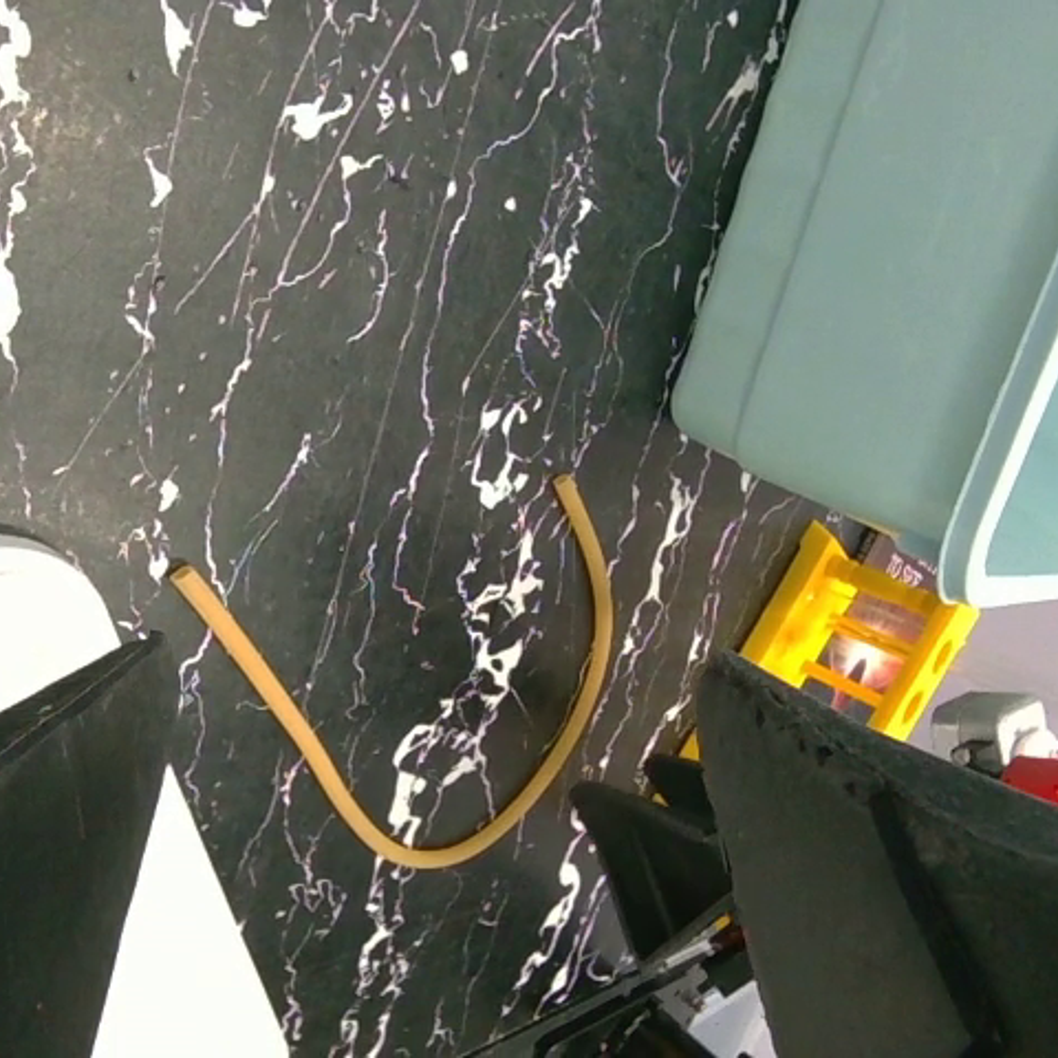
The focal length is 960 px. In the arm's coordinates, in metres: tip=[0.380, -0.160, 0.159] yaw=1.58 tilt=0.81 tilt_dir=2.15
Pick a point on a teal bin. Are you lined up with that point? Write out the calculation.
Teal bin: pixel (1021, 164)
Where the gripper would land if lowered vertically: (68, 419)
Error right in the image ≈ 0.267 m
Error up in the image ≈ 0.054 m
Image right, in the arm's axes = (cos(yaw), sin(yaw)) = (cos(1.58), sin(1.58)) = (-0.009, 1.000)
Image up, in the arm's axes = (-sin(yaw), cos(yaw)) = (-1.000, -0.009)
Move = error right * image right + error up * image up = 0.267 * (-0.009, 1.000) + 0.054 * (-1.000, -0.009) = (-0.056, 0.267) m
Target = tip + move = (0.380, -0.160) + (-0.056, 0.267) = (0.324, 0.107) m
Length of the move = sqrt((-0.056)^2 + 0.267^2) = 0.273 m
Lined up (within 0.02 m)? 0.273 >= 0.02, so no
